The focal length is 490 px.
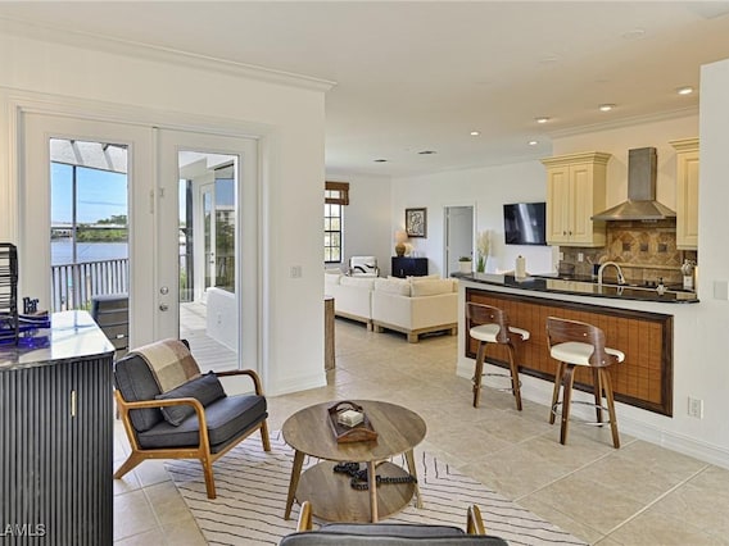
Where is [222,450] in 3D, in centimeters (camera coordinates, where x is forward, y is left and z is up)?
(284, 81, -102)

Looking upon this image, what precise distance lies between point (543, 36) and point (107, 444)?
362 cm

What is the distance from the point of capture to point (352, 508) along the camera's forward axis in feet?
8.17

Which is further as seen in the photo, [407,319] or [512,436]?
[407,319]

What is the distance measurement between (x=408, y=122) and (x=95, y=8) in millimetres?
3810

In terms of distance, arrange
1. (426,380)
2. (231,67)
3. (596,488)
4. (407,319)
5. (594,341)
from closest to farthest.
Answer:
(596,488), (594,341), (231,67), (426,380), (407,319)

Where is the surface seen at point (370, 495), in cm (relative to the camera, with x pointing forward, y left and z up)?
(237, -3, -107)

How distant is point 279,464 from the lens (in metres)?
3.22

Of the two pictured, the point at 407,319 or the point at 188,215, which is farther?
the point at 407,319

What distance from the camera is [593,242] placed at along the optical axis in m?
6.34

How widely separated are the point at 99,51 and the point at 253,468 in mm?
3169

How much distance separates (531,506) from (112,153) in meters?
3.79

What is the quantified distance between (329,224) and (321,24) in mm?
8003

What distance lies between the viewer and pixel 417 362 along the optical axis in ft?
18.9

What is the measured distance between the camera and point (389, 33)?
3.42 metres

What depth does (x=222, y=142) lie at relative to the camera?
4.33 m

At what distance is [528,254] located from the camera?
29.4 ft

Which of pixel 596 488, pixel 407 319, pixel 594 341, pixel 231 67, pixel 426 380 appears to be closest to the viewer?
pixel 596 488

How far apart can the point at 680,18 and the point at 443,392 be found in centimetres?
340

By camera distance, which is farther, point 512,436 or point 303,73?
point 303,73

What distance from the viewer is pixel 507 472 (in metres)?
3.09

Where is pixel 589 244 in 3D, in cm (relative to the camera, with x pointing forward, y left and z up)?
(636, -291, 37)

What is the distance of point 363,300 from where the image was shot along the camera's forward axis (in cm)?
765
